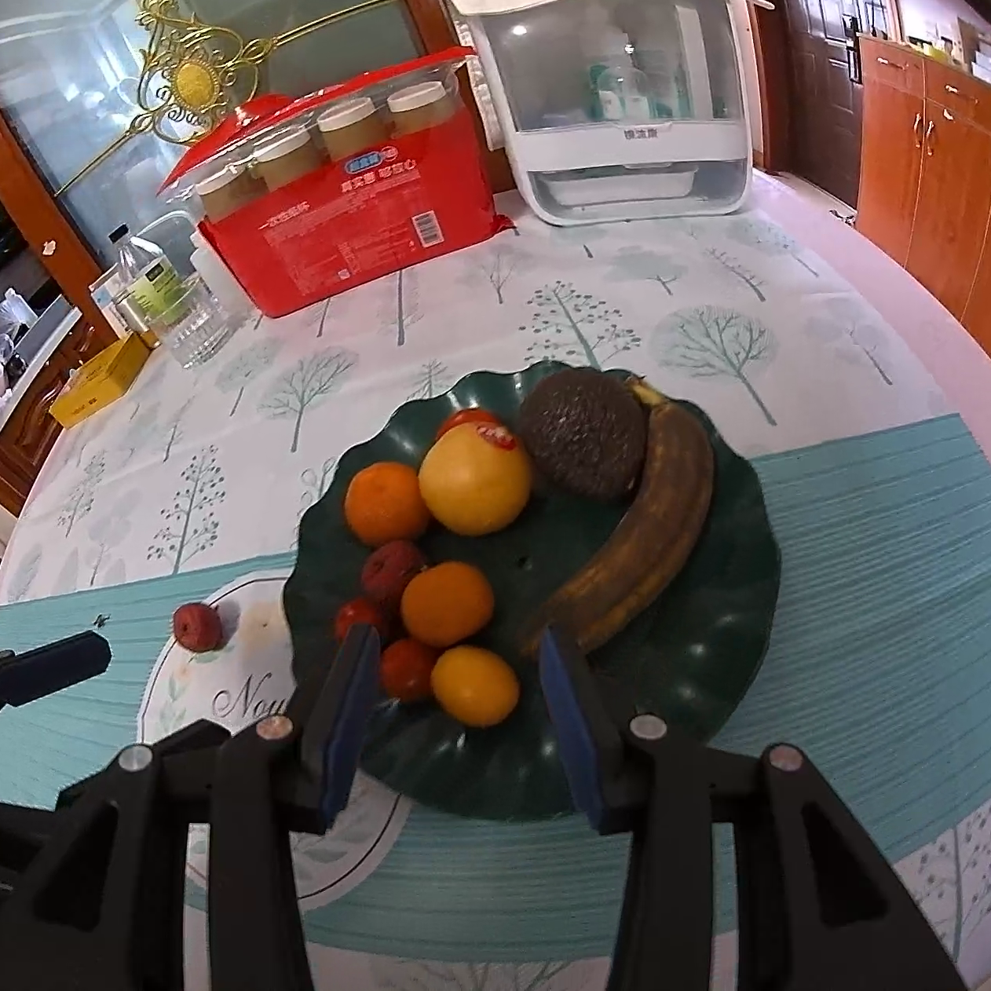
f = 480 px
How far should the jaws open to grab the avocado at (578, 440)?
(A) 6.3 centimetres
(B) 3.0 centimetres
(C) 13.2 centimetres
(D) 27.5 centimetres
A
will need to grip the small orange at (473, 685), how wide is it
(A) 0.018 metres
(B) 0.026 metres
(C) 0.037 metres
C
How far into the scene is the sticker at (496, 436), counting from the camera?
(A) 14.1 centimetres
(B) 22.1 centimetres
B
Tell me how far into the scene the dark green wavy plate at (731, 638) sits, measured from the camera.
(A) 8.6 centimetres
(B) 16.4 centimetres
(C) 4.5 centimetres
B
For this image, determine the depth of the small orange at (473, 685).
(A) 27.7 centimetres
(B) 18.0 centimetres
B
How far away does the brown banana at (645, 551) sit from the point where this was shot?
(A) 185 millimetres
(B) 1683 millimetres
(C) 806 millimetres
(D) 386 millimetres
A
